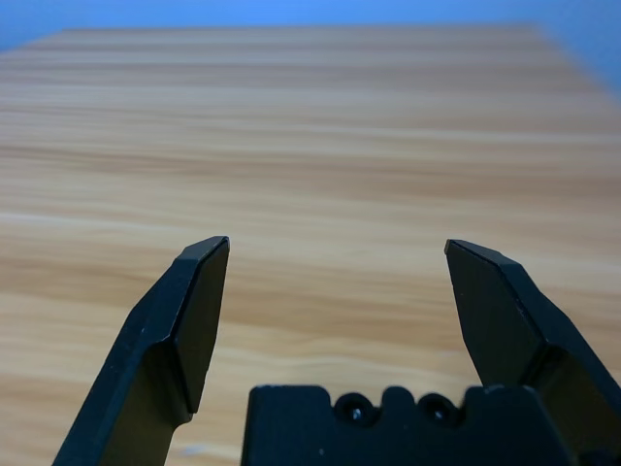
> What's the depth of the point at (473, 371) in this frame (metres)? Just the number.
0.213
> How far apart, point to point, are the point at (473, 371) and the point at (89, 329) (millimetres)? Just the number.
250
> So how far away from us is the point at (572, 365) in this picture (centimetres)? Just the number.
7.6
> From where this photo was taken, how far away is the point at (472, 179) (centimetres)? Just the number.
37.8
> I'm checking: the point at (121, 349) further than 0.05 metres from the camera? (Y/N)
Y.
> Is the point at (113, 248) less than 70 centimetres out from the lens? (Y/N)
Y.
